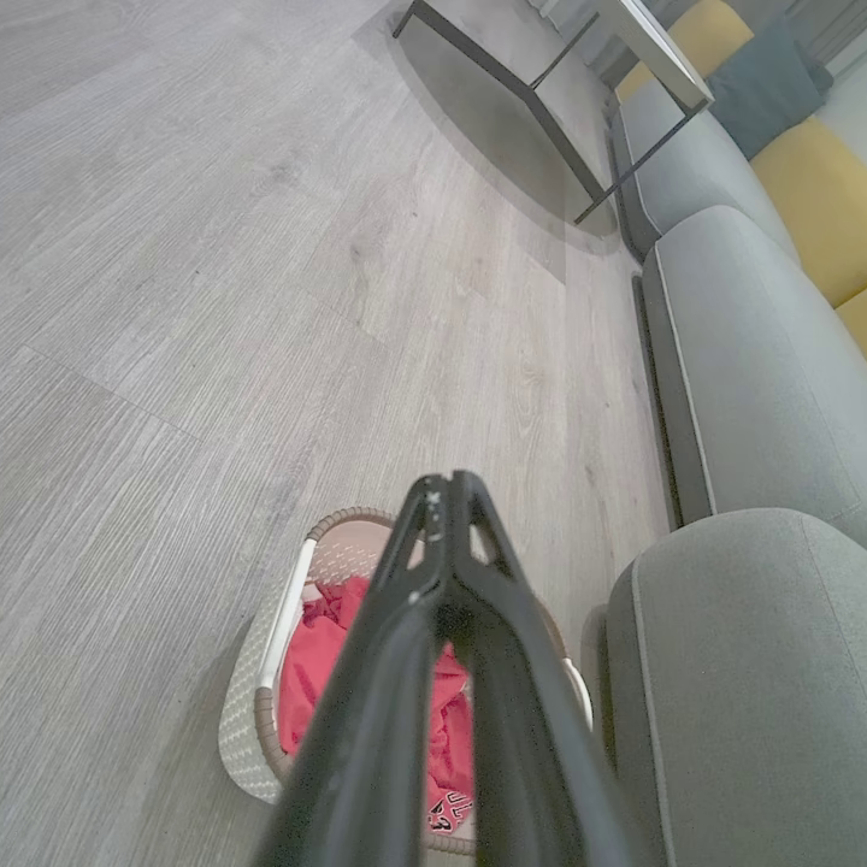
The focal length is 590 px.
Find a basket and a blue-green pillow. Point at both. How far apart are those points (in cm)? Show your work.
Basket: at (346, 540), depth ≈ 53.2 cm
Blue-green pillow: at (768, 98), depth ≈ 265.8 cm
Offset in the image plane ≈ 219.0 cm
Depth offset = 265.8 - 53.2 = 212.6 cm
Straight-line distance = √(offset in the image plane² + depth offset²) = √(219.0² + 212.6²) = 305.2 cm
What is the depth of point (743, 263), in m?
1.452
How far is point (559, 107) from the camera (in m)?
2.342
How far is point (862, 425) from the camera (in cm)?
106.5
